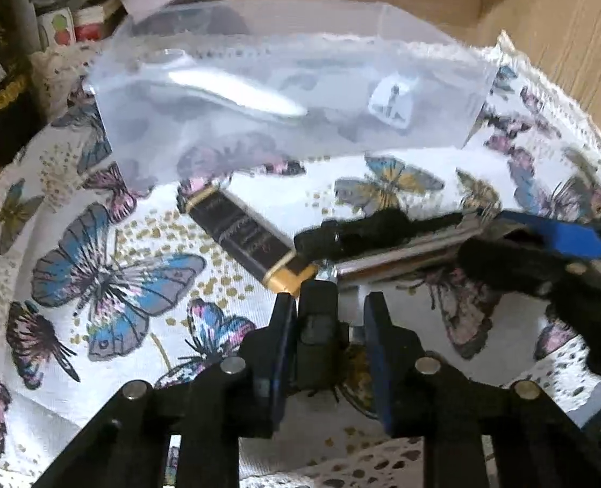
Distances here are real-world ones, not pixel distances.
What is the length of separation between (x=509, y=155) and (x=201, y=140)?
25.0 cm

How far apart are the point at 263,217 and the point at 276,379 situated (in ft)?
0.353

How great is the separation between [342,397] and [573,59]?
44.3 cm

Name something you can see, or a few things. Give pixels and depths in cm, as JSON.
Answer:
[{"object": "small black USB stick", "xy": [318, 335], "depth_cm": 11.3}, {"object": "black-and-gold lighter", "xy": [251, 244], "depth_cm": 15.3}]

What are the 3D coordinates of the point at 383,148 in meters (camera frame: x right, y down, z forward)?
(0.057, -0.066, 0.218)

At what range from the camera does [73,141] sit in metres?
0.199

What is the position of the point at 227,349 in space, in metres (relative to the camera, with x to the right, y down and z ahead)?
(-0.031, 0.044, 0.132)

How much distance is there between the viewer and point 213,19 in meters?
0.238

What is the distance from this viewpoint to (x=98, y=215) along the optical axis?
6.48 inches

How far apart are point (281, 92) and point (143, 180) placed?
0.094m

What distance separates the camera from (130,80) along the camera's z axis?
12.3 cm

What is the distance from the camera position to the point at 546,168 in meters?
0.235

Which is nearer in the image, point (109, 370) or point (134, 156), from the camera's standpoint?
point (109, 370)

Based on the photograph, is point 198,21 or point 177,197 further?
point 198,21

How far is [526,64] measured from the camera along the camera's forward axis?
0.314m

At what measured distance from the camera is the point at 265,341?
9.4cm

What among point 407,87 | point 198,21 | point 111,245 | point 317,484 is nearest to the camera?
point 317,484

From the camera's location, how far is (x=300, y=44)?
31.1cm
